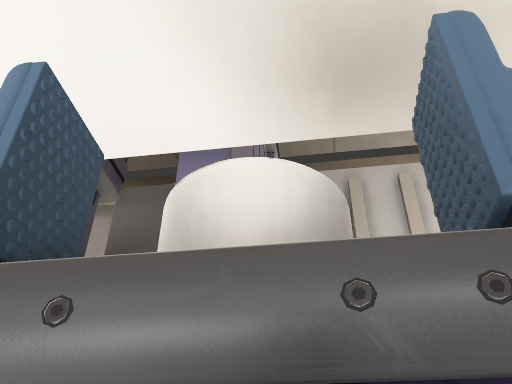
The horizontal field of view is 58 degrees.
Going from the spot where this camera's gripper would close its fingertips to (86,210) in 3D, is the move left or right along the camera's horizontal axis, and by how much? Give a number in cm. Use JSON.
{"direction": "left", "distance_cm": 4.5}

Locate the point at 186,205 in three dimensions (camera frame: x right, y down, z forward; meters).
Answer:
(-0.022, 0.004, 0.148)

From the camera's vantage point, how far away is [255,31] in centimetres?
24.7

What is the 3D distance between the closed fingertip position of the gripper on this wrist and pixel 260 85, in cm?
15.3

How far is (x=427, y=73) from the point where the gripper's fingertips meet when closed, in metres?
0.048

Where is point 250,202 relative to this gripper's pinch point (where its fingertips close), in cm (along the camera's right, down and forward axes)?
(0.2, 3.0, 1.1)

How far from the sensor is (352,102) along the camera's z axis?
0.288 metres

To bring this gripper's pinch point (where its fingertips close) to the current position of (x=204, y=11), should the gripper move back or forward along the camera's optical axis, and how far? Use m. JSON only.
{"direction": "forward", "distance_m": 0.109}

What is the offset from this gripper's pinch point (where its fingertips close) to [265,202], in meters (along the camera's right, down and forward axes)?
(0.007, 0.030, 0.011)

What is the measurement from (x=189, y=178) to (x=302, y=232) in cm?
4.3

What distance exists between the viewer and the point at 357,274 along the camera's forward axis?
6.5cm

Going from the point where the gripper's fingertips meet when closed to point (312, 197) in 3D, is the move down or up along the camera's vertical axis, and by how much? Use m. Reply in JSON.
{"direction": "down", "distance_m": 0.028}

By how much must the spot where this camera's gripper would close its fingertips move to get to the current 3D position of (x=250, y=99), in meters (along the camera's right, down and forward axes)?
(0.000, -0.030, 0.157)

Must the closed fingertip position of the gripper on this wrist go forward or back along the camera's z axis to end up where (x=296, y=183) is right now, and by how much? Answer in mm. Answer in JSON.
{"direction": "forward", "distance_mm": 18}

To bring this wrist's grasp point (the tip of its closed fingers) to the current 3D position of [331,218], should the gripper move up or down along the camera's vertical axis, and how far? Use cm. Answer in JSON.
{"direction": "down", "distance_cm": 3.5}

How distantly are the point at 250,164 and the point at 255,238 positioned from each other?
27 millimetres

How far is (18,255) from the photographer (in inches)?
3.97

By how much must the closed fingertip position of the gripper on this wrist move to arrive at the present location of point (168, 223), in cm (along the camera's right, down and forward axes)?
(-2.5, 3.7, 2.4)

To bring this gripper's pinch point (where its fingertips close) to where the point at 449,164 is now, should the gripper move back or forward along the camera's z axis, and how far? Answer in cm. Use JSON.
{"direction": "back", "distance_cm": 2.6}

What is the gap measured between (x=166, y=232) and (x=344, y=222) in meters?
0.058
